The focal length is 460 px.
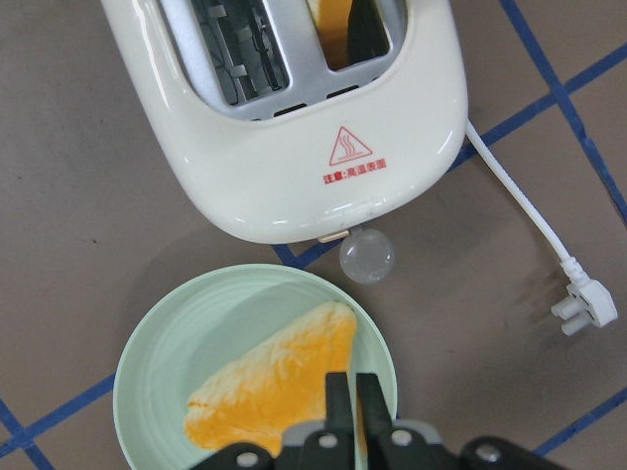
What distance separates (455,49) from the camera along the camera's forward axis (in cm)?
17.9

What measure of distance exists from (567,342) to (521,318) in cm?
4.4

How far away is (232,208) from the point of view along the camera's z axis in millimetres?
180

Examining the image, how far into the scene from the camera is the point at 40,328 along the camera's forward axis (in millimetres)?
335

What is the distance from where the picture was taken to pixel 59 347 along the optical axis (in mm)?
337

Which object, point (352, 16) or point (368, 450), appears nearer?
point (368, 450)

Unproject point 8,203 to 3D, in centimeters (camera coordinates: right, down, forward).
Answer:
(-21.6, -2.2, 32.6)

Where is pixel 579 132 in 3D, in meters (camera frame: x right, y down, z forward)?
(0.203, -0.078, 0.345)

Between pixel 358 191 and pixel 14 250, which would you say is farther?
pixel 14 250

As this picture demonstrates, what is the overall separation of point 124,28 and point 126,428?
0.28 meters

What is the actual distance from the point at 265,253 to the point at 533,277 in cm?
20.8

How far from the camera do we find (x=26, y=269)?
0.33m

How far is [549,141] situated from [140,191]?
30.6 centimetres

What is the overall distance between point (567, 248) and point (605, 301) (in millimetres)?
47

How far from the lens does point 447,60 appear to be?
17.8 cm

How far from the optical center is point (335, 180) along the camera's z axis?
7.06 inches

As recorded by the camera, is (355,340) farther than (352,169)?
Yes

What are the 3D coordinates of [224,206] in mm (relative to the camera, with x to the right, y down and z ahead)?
(-35, -11, 180)

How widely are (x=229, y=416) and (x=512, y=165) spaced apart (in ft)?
0.90

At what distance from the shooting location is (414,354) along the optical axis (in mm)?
353

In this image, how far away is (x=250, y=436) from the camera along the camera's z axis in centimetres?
31.4

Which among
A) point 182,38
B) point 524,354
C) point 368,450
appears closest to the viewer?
point 368,450

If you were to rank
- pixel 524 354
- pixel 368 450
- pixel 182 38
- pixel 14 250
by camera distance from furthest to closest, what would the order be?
pixel 524 354, pixel 14 250, pixel 182 38, pixel 368 450
